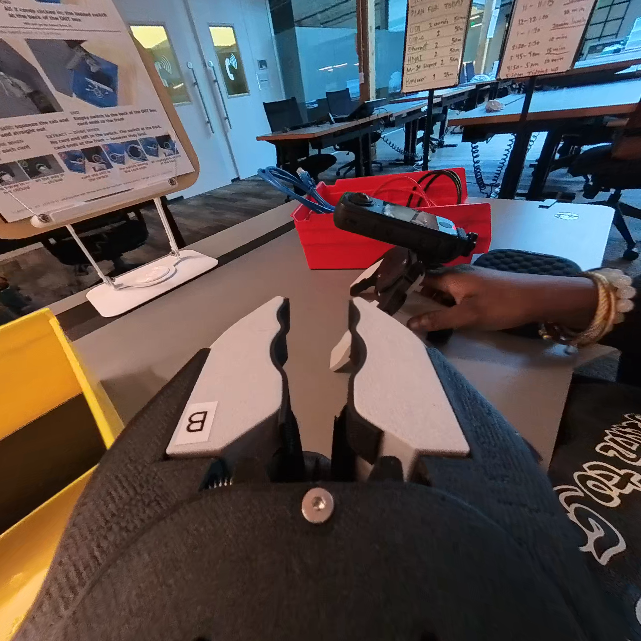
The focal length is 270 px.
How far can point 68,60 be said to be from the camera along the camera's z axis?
38.2 cm

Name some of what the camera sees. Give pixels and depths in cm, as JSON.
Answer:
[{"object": "yellow bin", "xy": [41, 399], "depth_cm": 30.6}, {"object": "grey table", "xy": [242, 277], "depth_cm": 50.6}, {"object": "red bin", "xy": [347, 246], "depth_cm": 44.0}, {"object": "instruction board", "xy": [86, 114], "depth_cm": 40.2}]

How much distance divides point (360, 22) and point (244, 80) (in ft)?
6.504

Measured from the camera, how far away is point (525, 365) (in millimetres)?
273

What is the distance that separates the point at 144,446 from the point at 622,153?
224.9 centimetres

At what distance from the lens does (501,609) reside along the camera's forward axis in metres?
0.038

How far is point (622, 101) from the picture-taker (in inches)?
44.87

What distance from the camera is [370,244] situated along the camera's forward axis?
428 millimetres

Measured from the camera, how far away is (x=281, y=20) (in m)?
4.312

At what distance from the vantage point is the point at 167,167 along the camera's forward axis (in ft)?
1.584

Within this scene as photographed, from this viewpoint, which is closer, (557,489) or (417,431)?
(417,431)

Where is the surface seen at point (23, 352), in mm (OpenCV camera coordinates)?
(-314, 34, 284)

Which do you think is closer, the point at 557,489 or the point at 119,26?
the point at 557,489

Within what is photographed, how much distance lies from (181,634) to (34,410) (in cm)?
41.0

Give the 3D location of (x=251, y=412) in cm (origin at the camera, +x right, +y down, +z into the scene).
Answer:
(-1.8, 2.4, 7.1)

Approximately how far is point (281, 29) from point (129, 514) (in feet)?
21.314

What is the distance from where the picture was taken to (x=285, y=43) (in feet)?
14.663
